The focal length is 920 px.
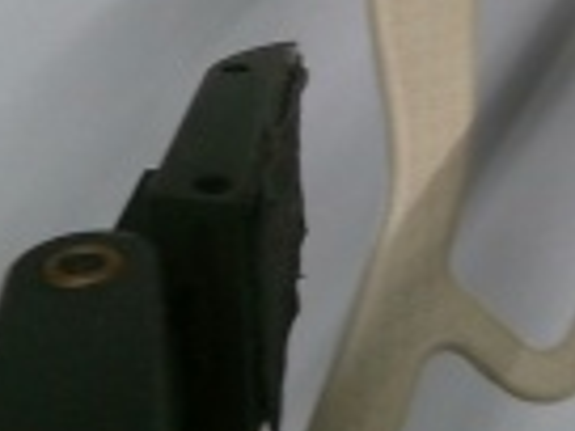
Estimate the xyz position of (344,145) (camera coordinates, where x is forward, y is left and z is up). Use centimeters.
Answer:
(19.0, -1.2, 1.5)

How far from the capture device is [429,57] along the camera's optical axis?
0.373 feet

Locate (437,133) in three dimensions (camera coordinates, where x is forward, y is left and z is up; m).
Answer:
(0.114, -0.019, 0.010)

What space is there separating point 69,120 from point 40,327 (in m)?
0.120

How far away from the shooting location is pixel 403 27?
0.112 metres

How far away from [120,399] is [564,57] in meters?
0.167

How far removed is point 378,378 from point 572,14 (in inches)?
5.19

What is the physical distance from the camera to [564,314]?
0.611 feet

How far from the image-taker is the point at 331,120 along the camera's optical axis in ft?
0.628

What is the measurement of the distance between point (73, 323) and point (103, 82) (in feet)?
0.409

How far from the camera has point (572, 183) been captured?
19.5 centimetres

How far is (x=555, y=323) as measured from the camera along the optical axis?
7.29 inches

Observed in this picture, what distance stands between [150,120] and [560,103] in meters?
0.090

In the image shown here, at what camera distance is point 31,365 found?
0.066 m

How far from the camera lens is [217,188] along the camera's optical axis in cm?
8.2

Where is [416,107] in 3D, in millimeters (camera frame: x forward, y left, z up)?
(113, -16, 13)

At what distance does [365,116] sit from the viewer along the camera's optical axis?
0.193 meters
